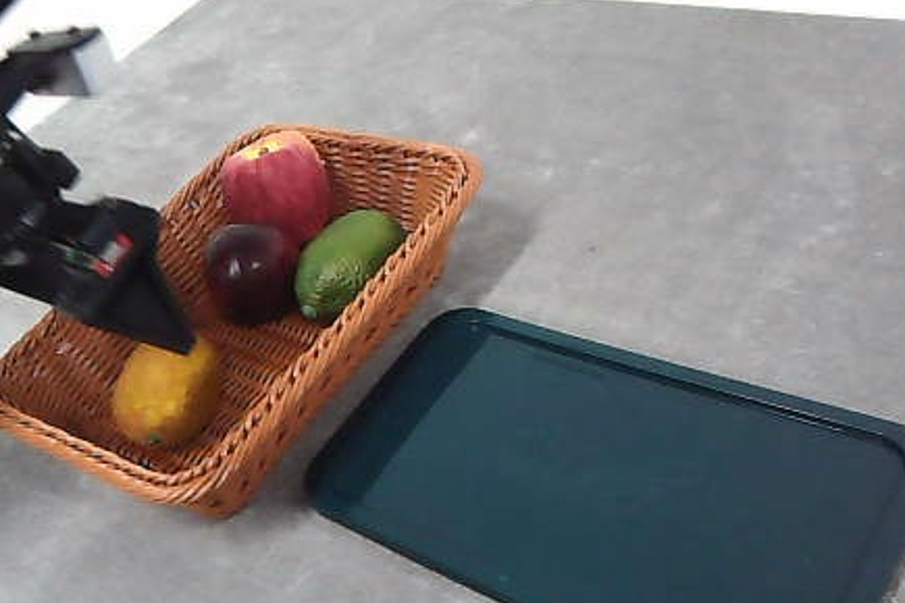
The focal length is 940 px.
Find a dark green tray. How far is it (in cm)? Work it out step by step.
Pixel: (614, 493)
Endpoints: (338, 429), (898, 581)
Span in pixels = √((898 − 338)² + (581 − 429)²) = 580 px
Physical span ≈ 27.1 cm
Distance = focal length × physical span ÷ span in pixels = 940 × 27.1 ÷ 580 = 43.9 cm
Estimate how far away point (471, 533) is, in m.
0.456
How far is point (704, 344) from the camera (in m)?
0.501
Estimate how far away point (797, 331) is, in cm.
49.0
